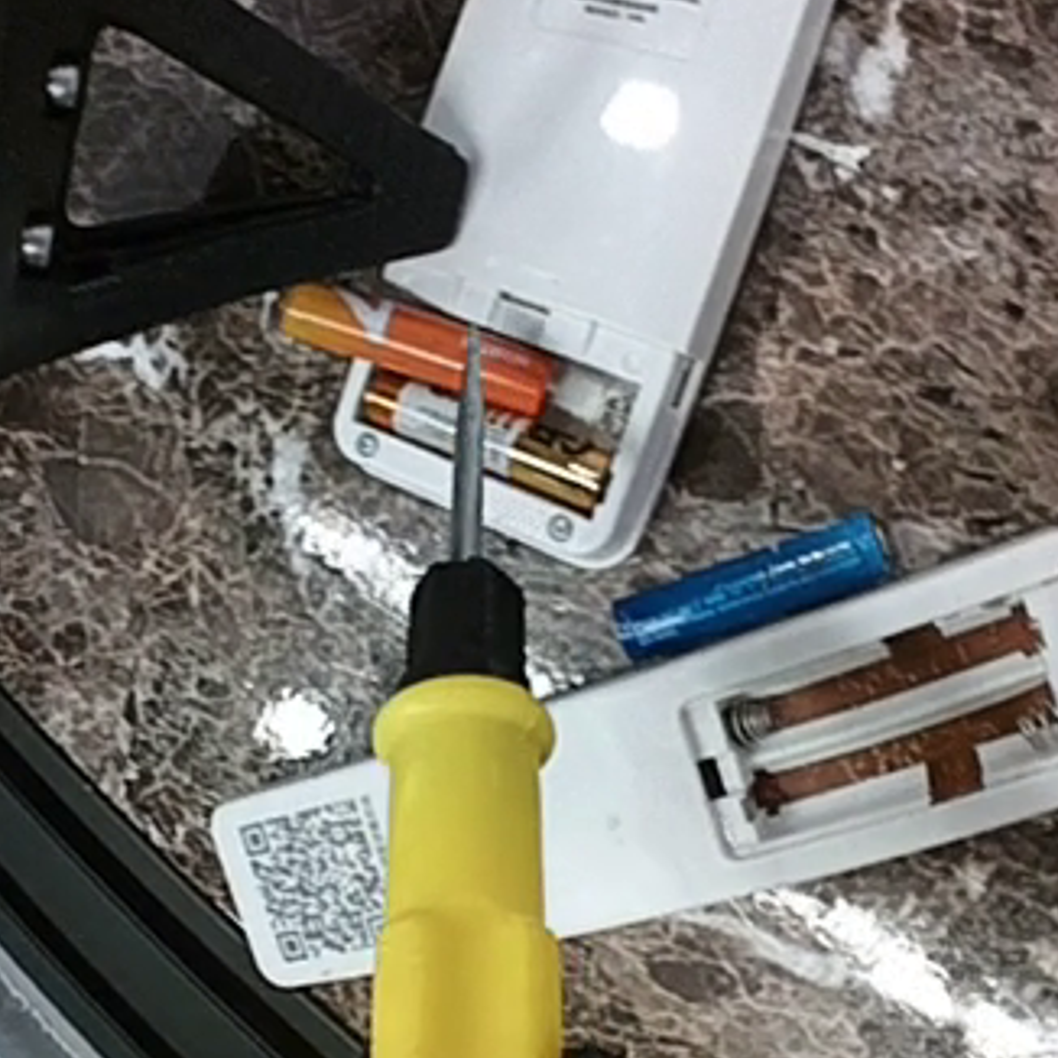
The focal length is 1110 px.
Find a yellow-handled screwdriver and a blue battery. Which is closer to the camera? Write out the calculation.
Yellow-handled screwdriver: at (468, 1010), depth ≈ 8.7 cm
Blue battery: at (835, 563), depth ≈ 15.1 cm
Compare the depths: 8.7 < 15.1
Closer to the camera: yellow-handled screwdriver
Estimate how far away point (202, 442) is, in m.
0.210
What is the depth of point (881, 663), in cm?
14.8
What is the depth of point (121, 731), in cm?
22.4
